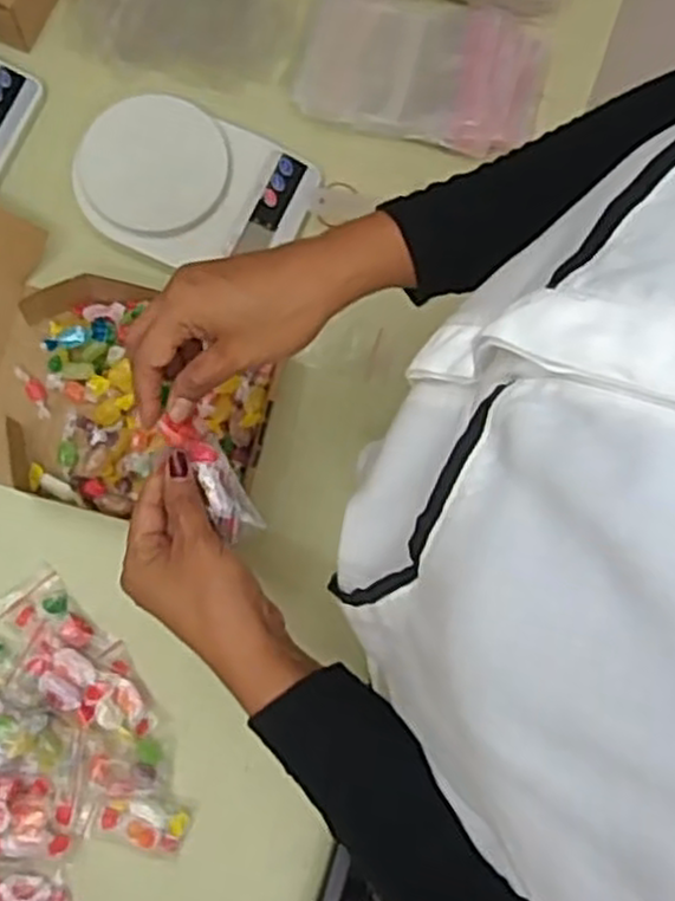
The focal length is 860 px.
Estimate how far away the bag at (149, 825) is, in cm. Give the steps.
Edge pixels: (94, 820), (191, 826)
Real span ≈ 6.7 cm
Apparent span = sqrt((191 - 94)^2 + (826 - 820)^2) = 97 px
Depth = focal length * real span / apparent span = 860 * 6.7 / 97 = 59.4 cm
